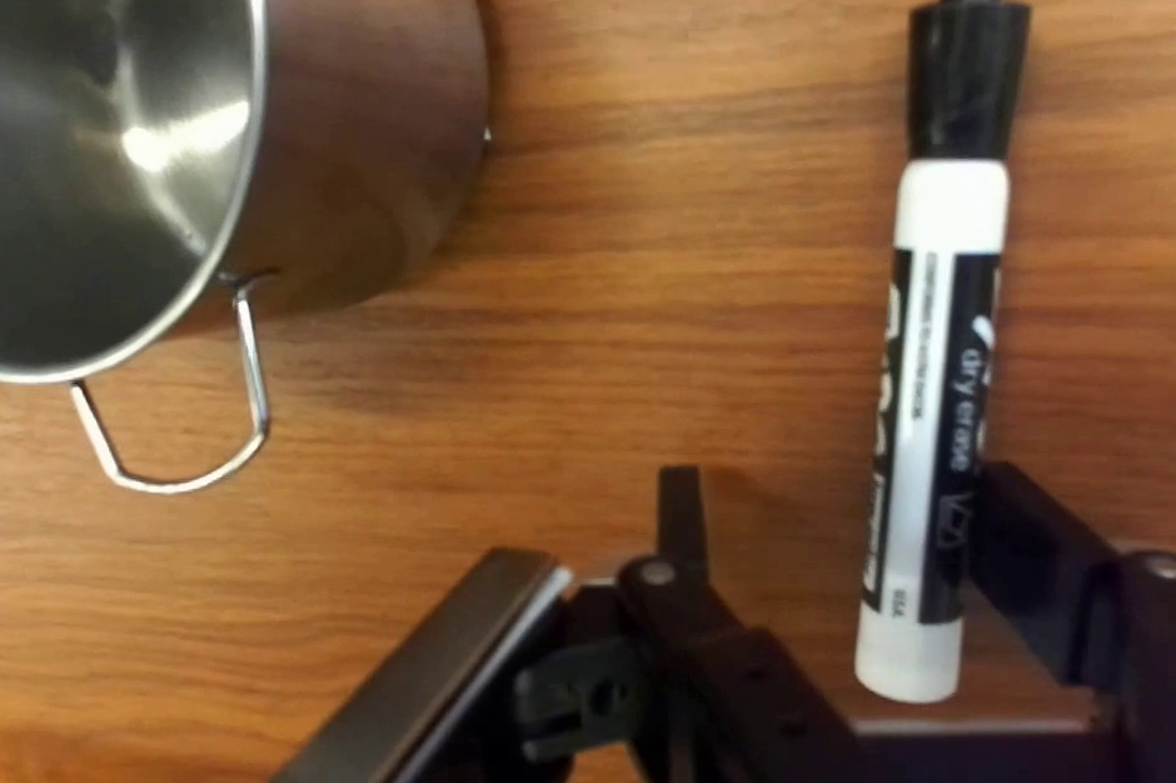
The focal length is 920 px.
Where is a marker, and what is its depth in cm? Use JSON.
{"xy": [968, 29], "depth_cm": 15.6}
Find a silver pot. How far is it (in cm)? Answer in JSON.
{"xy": [163, 166], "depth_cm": 19.6}
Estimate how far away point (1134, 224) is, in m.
0.171
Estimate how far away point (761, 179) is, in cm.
18.5
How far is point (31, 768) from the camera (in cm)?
25.8
